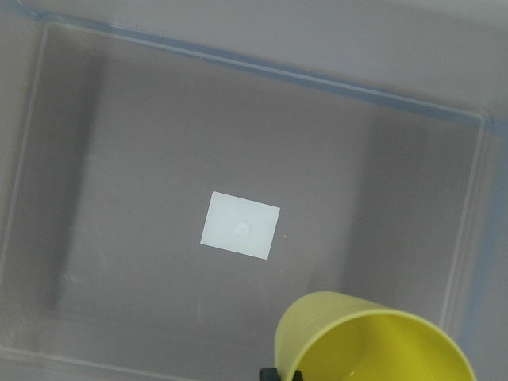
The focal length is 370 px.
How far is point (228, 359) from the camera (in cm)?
24.2
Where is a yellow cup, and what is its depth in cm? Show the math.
Position in the image: (373, 345)
Opposite edges: (275, 336), (448, 336)
Span in pixels = 448 - 275 = 173 px
Real span ≈ 9.7 cm
Distance from the camera = focal length × real span / span in pixels = 370 × 9.7 / 173 = 20.7 cm
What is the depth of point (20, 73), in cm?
23.0
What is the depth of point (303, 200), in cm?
24.2
